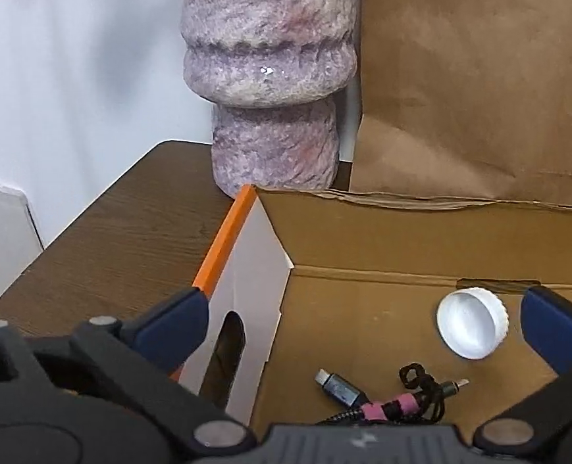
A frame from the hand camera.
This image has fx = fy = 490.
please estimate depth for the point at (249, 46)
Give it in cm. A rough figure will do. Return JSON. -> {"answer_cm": 30}
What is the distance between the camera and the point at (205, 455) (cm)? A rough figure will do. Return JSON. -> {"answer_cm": 6}
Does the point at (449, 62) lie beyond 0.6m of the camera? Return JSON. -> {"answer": false}
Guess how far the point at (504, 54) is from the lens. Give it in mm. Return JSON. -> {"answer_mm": 299}
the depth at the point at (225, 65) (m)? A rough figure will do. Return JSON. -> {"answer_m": 0.32}
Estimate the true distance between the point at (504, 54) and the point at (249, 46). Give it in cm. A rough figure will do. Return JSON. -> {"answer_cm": 18}
